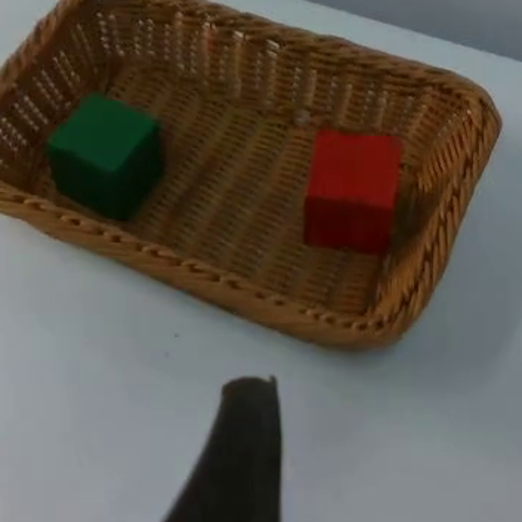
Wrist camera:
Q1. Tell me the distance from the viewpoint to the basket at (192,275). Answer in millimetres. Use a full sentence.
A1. In this image, the depth of the basket at (192,275) is roughly 464 mm.

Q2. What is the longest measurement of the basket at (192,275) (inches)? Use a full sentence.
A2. Physically, the basket at (192,275) is about 11.6 in in length.

